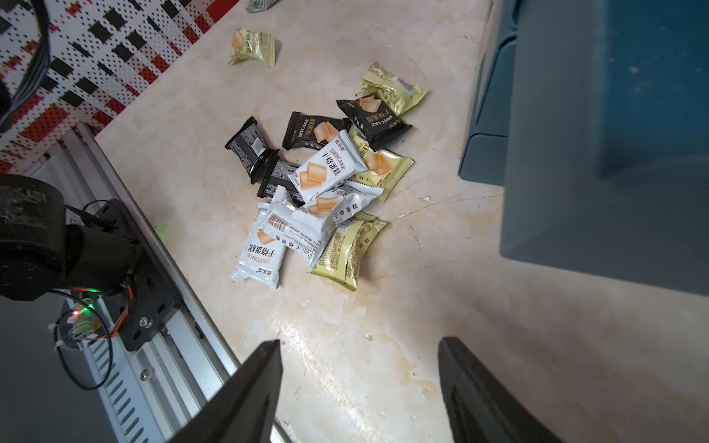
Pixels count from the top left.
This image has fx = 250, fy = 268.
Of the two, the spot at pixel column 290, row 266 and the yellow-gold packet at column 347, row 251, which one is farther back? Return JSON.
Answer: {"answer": "spot at pixel column 290, row 266"}
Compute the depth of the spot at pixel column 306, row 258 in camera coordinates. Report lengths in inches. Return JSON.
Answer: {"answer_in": 10.2}
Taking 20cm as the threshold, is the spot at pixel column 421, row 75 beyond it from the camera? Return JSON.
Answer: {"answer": true}
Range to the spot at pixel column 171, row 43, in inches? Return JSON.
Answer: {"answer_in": 18.8}
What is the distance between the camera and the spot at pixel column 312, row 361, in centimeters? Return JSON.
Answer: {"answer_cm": 23.9}
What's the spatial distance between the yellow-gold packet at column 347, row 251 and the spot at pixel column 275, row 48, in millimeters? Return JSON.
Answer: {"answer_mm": 348}
